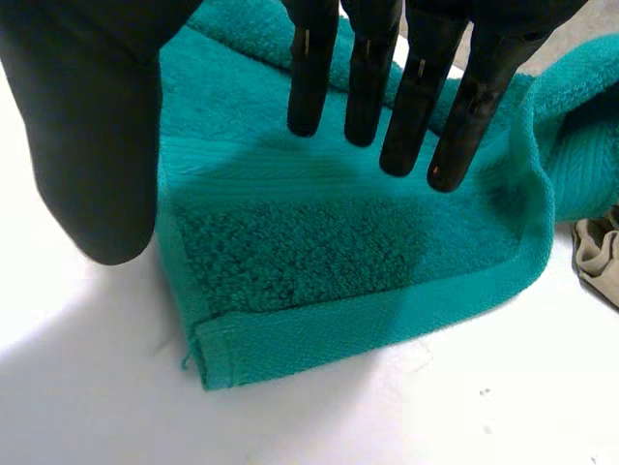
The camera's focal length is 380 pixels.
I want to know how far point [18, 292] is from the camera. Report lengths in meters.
~0.098 m
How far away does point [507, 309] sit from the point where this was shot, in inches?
~6.7 in
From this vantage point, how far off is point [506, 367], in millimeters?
~142 mm
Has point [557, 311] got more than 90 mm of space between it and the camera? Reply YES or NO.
YES
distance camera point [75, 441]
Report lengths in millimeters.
~83 mm
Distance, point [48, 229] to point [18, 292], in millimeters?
~22 mm
